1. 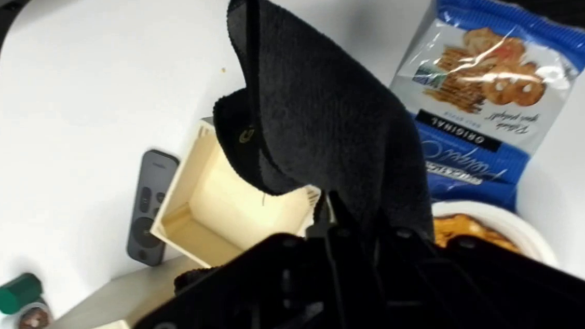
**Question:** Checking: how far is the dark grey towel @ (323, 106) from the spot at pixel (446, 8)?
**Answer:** 233 mm

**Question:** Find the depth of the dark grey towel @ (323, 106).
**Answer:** 159 mm

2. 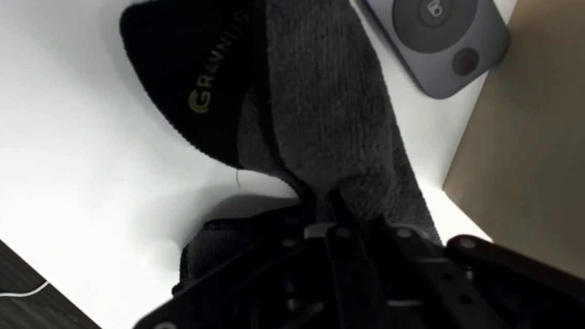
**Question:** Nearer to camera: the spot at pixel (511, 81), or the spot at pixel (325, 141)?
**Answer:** the spot at pixel (325, 141)

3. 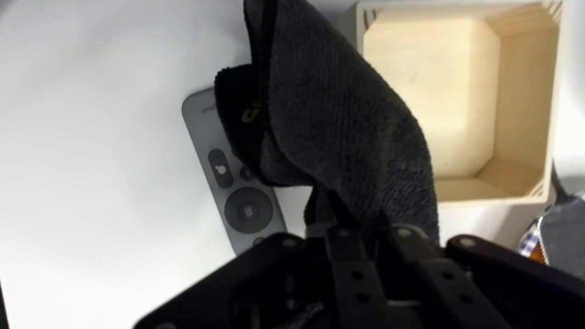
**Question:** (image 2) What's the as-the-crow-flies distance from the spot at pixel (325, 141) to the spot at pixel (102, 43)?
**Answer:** 112 mm

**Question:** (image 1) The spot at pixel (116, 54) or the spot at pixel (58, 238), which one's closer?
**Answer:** the spot at pixel (116, 54)

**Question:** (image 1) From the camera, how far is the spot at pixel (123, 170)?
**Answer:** 442 mm

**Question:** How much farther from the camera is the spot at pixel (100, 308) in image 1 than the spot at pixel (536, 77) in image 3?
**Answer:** 98 mm

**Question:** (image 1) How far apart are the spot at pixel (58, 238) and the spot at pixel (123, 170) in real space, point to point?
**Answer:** 144 mm

